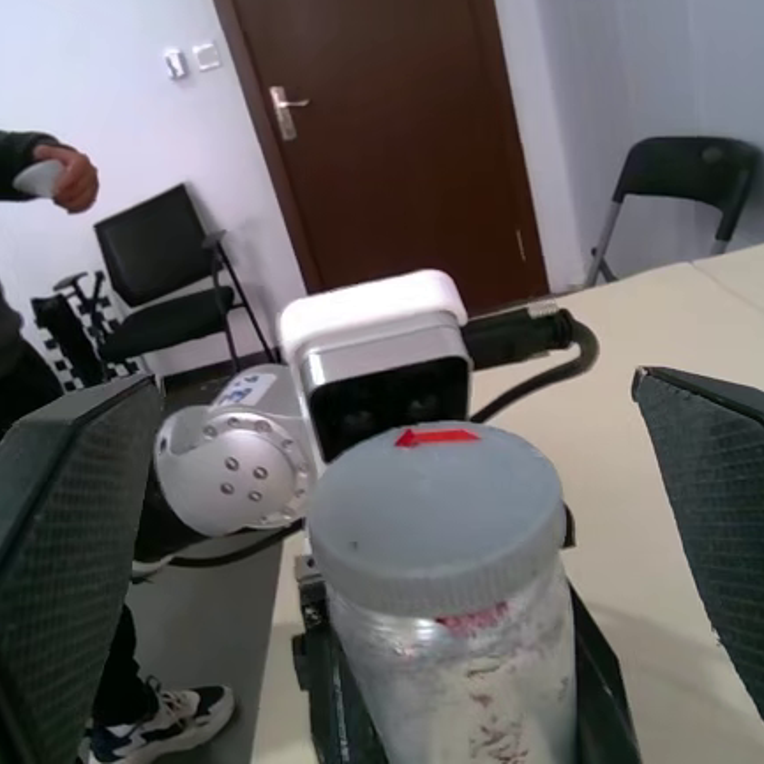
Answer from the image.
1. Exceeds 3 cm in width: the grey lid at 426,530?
yes
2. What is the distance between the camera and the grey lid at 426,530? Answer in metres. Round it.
0.13 m
